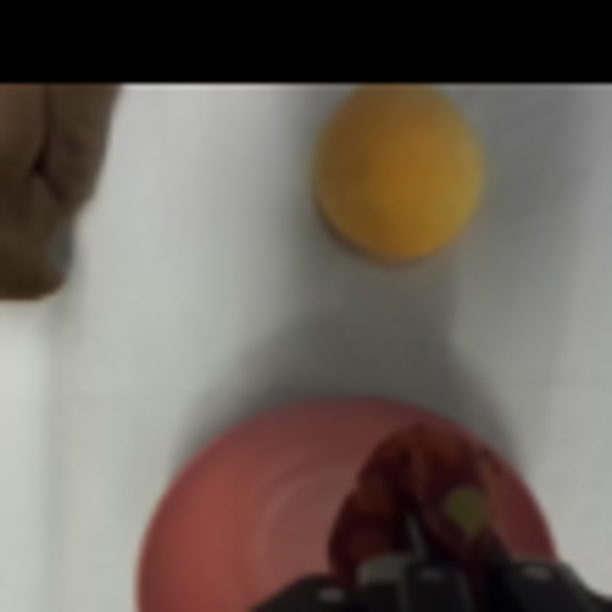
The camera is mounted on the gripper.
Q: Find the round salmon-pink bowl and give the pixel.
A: (247, 542)
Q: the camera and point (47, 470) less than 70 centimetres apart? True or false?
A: true
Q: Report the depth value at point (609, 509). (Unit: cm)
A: 31.3
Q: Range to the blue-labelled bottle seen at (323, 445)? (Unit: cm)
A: not visible
